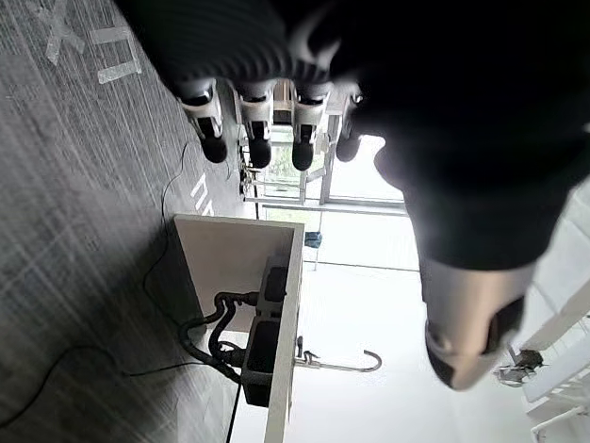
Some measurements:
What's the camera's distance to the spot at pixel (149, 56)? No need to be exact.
Approx. 9 cm
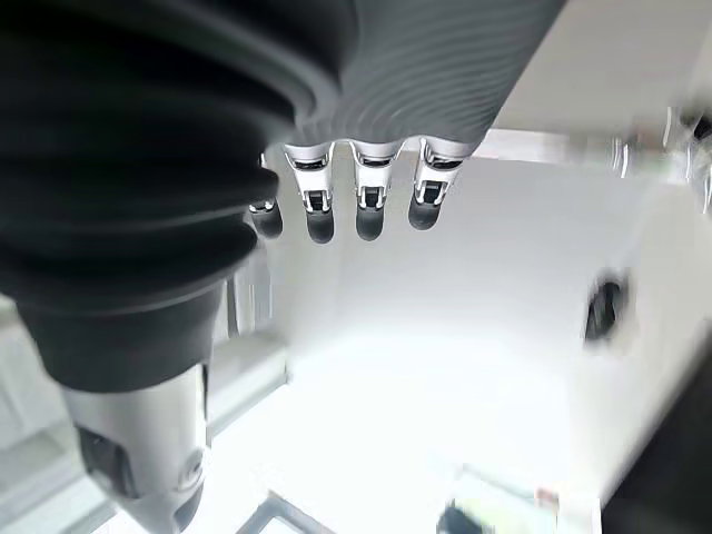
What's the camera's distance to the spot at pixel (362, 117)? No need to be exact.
Approx. 8 cm
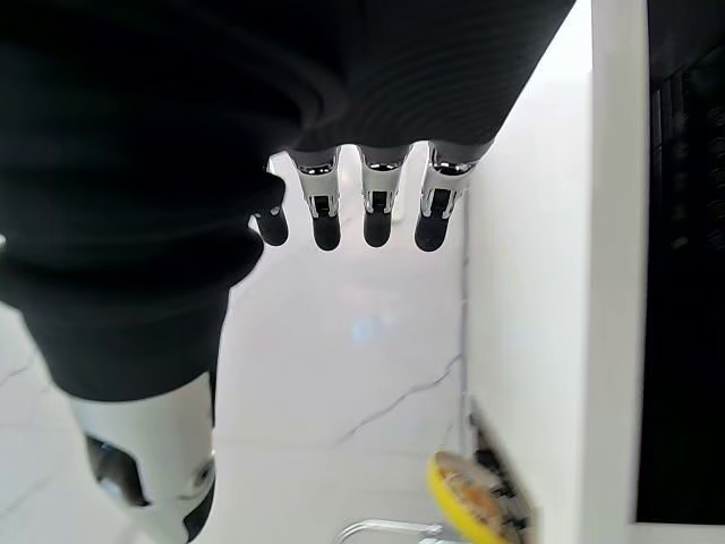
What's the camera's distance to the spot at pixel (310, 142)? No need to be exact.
Approx. 9 cm
